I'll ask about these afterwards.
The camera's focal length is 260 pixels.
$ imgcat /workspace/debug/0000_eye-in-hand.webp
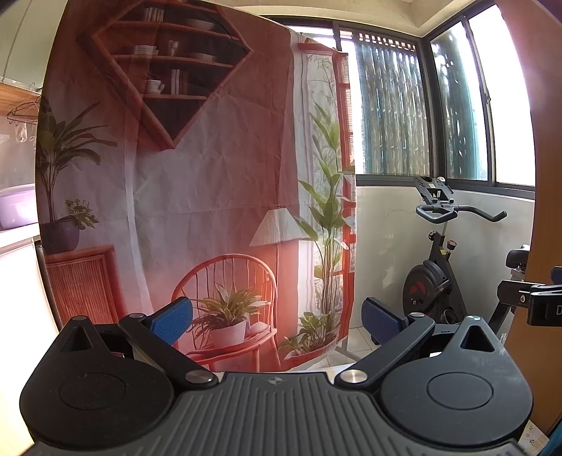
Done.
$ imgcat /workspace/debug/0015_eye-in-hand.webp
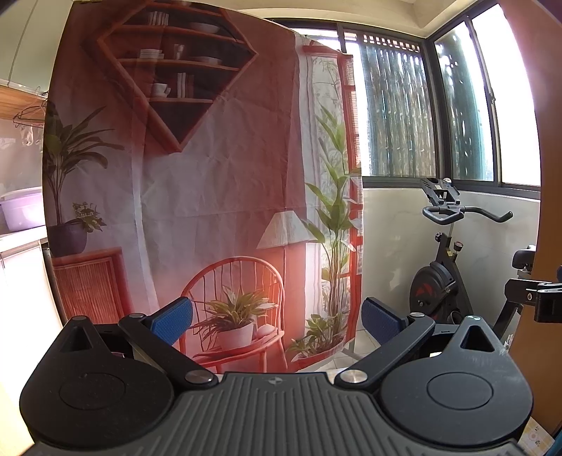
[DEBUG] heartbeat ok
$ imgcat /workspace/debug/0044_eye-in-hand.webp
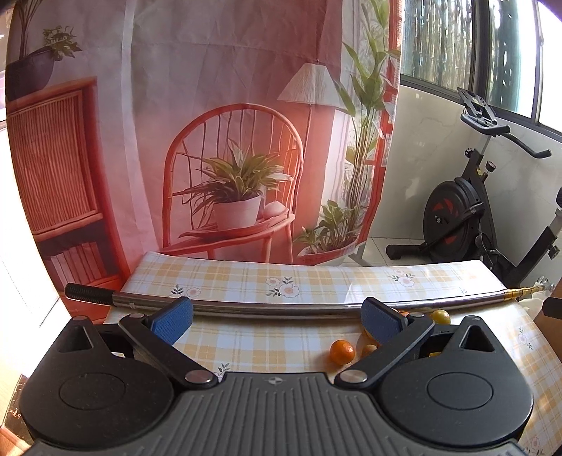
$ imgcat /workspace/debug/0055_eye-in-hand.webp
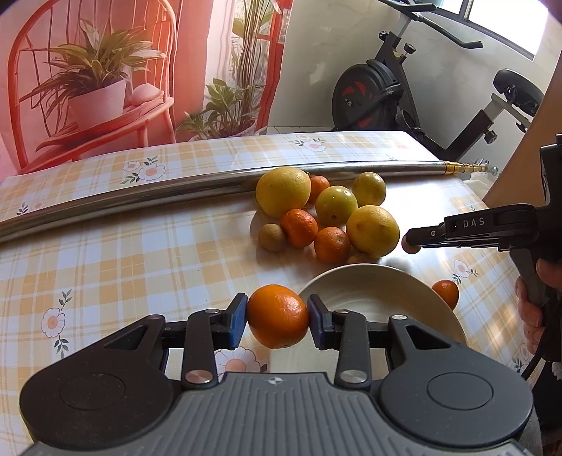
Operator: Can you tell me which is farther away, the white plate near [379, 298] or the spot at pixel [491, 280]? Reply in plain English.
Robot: The spot at pixel [491, 280] lies farther out.
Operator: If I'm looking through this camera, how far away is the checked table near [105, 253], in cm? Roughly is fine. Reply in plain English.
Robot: It's roughly 23 cm from the lens.
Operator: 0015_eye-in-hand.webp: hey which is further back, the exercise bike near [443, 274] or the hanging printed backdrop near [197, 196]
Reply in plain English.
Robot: The exercise bike is more distant.
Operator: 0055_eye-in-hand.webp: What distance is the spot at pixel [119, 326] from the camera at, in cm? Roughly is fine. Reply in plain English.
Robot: 19 cm or so.
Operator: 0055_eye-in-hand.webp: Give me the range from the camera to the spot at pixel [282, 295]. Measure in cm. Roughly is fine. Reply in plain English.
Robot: I'd say 13 cm.
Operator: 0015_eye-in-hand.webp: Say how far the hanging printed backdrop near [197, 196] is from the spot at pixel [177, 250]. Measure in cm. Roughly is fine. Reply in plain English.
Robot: Just about 16 cm.
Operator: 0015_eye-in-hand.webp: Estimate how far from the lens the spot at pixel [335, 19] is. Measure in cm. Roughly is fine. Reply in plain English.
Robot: It's about 140 cm away.
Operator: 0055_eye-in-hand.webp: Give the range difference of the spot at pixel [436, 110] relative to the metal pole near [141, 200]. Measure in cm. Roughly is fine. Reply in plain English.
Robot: Just about 76 cm.
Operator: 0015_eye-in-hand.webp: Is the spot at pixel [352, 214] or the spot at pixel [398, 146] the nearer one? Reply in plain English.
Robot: Should be the spot at pixel [352, 214].
